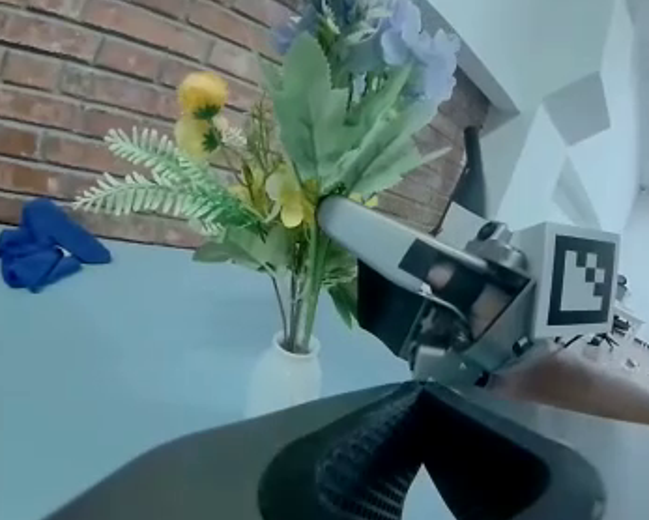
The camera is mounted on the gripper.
depth reading for the surface at (298, 343): 23 centimetres.
camera range to the surface at (210, 210): 21 centimetres.
the surface at (296, 277) / the surface at (302, 197) distance: 6 centimetres.
measured depth of the surface at (302, 197): 18 centimetres.
estimated depth of the surface at (453, 199): 68 centimetres.
